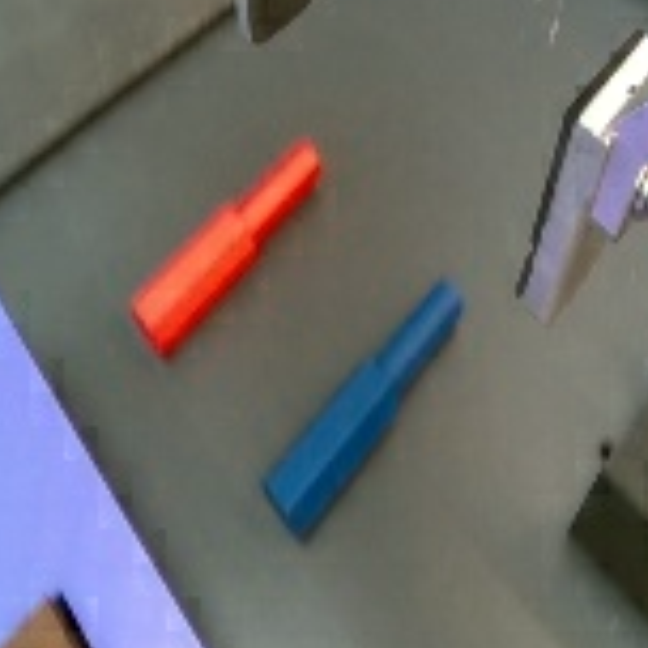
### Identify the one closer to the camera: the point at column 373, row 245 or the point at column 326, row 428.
The point at column 326, row 428, it seems.

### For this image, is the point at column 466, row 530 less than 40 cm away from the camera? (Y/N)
Y.

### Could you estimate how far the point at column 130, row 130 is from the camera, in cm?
I'd estimate 35.2 cm.

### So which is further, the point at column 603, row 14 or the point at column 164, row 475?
The point at column 603, row 14 is the farther one.

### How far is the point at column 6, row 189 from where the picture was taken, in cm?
Looks like 34.0 cm.

